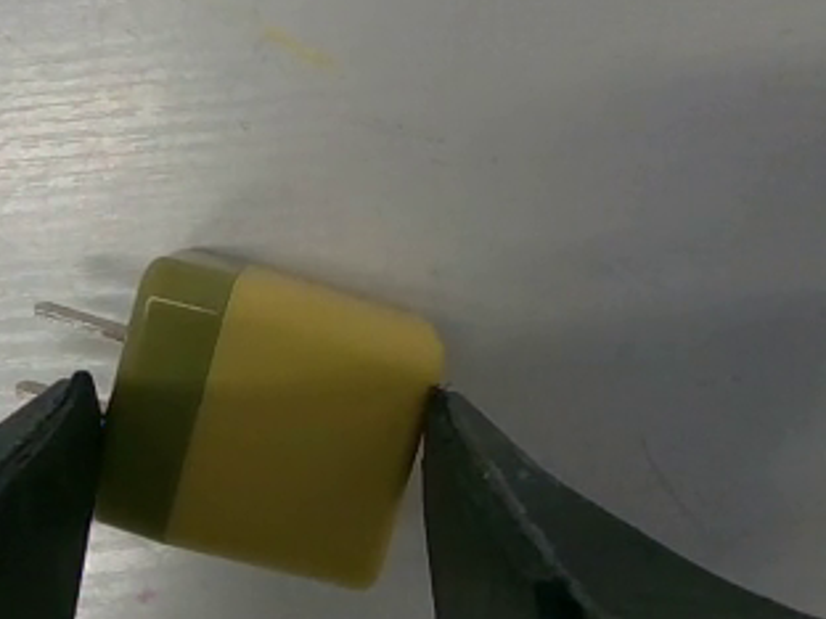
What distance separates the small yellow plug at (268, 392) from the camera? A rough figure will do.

14 centimeters

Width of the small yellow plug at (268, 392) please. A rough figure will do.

4 centimeters

